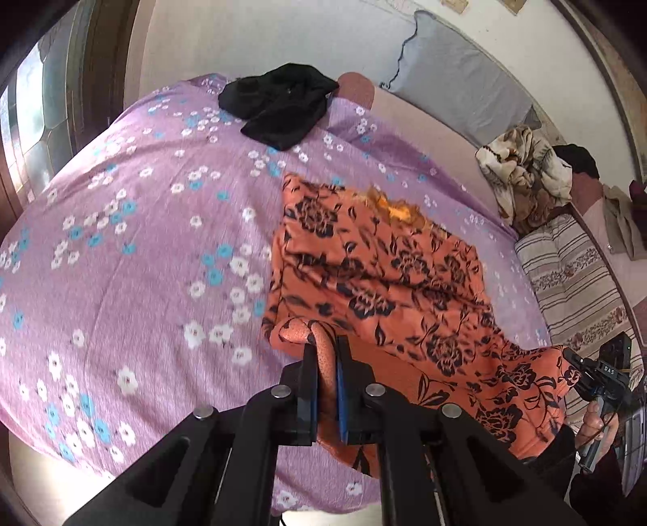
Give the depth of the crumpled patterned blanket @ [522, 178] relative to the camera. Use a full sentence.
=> The z-distance from the camera to the crumpled patterned blanket @ [522, 178] is 0.64 m.
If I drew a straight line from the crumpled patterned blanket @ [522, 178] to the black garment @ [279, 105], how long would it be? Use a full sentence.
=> The crumpled patterned blanket @ [522, 178] and the black garment @ [279, 105] sit about 0.85 m from each other.
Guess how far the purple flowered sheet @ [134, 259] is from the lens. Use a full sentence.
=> From the viewpoint of this photo, the purple flowered sheet @ [134, 259] is 0.23 m away.
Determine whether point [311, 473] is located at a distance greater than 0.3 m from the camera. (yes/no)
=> no
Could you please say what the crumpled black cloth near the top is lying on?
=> The purple flowered sheet
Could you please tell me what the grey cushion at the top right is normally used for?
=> Resting or leaning on
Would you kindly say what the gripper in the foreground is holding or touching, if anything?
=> The gripper is pinching part of the orange floral fabric between its jaws.
